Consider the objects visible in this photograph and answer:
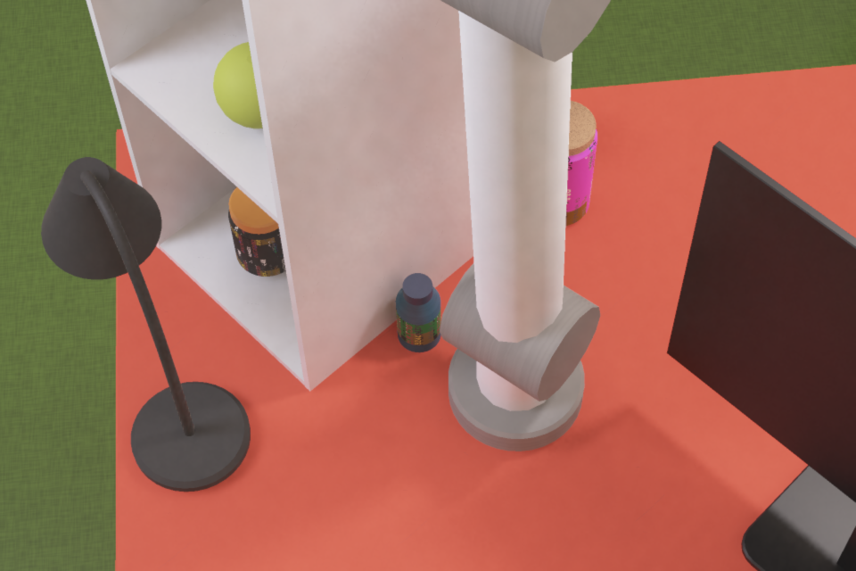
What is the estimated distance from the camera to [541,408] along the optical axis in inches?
62.68

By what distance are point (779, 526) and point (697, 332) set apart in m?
0.21

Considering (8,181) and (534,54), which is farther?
(8,181)

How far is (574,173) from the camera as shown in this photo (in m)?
1.66

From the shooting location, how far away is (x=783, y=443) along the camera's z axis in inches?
59.61

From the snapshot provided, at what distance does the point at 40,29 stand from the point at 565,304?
5.675 feet

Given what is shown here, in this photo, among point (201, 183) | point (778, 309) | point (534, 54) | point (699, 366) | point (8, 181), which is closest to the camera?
point (534, 54)

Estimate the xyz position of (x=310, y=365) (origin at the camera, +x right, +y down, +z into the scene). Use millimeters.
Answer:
(-116, 79, 1607)

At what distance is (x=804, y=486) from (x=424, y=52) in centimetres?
57.2

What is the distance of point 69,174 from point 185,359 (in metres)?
0.30

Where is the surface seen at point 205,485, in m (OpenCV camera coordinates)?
(-0.217, 0.195, 1.577)

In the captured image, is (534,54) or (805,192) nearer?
(534,54)

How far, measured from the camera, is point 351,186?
1.44m

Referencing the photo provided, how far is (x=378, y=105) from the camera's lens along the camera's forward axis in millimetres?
1380

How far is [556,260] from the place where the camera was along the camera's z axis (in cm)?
137.3

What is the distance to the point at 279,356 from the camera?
1.66 meters

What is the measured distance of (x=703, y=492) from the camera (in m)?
1.58

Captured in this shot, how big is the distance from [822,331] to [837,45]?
1.65m

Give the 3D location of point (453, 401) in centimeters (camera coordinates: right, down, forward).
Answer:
(2.5, 11.5, 160.4)

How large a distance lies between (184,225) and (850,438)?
0.74 meters

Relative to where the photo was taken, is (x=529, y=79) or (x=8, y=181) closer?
(x=529, y=79)

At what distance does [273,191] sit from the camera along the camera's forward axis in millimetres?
1359

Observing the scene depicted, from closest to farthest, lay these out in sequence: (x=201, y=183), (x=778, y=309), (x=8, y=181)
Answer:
(x=778, y=309) < (x=201, y=183) < (x=8, y=181)
